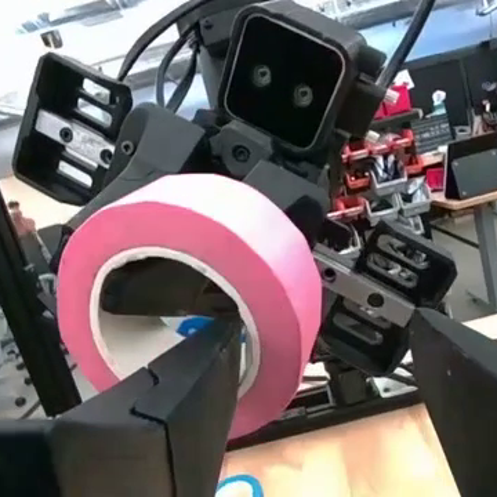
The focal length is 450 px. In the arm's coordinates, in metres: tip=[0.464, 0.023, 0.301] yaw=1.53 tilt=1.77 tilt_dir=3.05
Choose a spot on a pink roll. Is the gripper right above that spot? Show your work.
Pink roll: at (195, 220)
Going straight down, the gripper lands at: (325, 326)
Gap right in the picture ≈ -0.019 m
Gap up in the picture ≈ -0.017 m, after correcting for the viewing angle (in raw pixels, the point is above the landing spot)
Picture right, in the arm's axes = (cos(yaw), sin(yaw)) = (cos(1.53), sin(1.53)) = (0.041, 0.999)
Picture up, in the arm's axes = (-sin(yaw), cos(yaw)) = (-0.999, 0.041)
Move = gap right × picture right + gap up × picture up = -0.019 × (0.041, 0.999) + (-0.017) × (-0.999, 0.041) = (0.016, -0.020) m
Target = tip + move = (0.464, 0.023) + (0.016, -0.020) = (0.480, 0.003) m
Distance to move = √(0.016² + (-0.020)²) = 0.026 m
Lined up (within 0.02 m)? 0.026 ≥ 0.02, so no
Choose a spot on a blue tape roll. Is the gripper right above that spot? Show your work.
Blue tape roll: at (242, 478)
Going straight down, the gripper lands at: (325, 326)
Gap right in the picture ≈ -0.128 m
Gap up in the picture ≈ 0.332 m, after correcting for the viewing angle (in raw pixels, the point is below the landing spot)
Picture right, in the arm's axes = (cos(yaw), sin(yaw)) = (cos(1.53), sin(1.53)) = (0.041, 0.999)
Picture up, in the arm's axes = (-sin(yaw), cos(yaw)) = (-0.999, 0.041)
Move = gap right × picture right + gap up × picture up = -0.128 × (0.041, 0.999) + 0.332 × (-0.999, 0.041) = (-0.337, -0.114) m
Target = tip + move = (0.464, 0.023) + (-0.337, -0.114) = (0.127, -0.091) m
Distance to move = √((-0.337)² + (-0.114)²) = 0.356 m
Lined up (within 0.02 m)? 0.356 ≥ 0.02, so no
